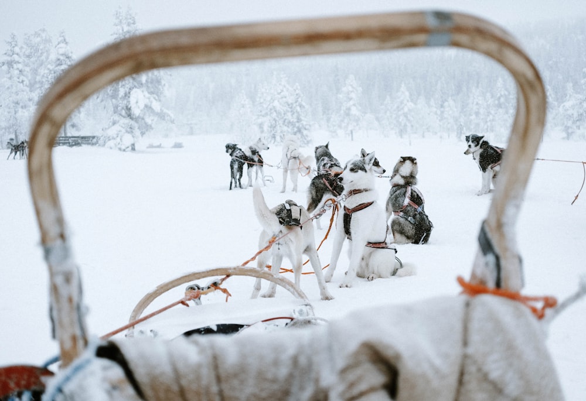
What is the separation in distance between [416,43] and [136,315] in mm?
1621

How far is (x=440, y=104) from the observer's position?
1938 inches

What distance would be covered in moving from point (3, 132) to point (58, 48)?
8.08 m

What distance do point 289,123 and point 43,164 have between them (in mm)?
35293

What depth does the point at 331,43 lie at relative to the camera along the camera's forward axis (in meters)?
0.52

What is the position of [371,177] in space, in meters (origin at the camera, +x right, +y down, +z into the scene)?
(0.85, -0.25, 4.07)

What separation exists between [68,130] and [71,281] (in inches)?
1378

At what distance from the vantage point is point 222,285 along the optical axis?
161 inches

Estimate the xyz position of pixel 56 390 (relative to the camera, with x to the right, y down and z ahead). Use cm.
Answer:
(-37, 30, 59)

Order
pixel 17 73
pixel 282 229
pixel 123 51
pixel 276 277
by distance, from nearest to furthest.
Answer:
pixel 123 51 → pixel 276 277 → pixel 282 229 → pixel 17 73

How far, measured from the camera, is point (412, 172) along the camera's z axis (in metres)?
5.78

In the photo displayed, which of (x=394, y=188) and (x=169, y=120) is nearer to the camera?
(x=394, y=188)

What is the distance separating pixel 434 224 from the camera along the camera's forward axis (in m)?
6.75

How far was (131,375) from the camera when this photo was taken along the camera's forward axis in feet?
2.15

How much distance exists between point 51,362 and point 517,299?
3.08 feet

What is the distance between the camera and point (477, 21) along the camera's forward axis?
548 millimetres

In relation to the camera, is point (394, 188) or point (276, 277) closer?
point (276, 277)

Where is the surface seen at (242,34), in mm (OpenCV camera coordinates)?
(-67, -220, 499)

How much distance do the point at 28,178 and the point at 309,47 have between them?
0.46 m

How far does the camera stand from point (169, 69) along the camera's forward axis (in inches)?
23.5

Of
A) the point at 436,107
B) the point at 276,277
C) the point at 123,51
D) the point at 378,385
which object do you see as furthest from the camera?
the point at 436,107

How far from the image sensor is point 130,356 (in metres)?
0.65

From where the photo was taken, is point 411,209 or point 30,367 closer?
point 30,367
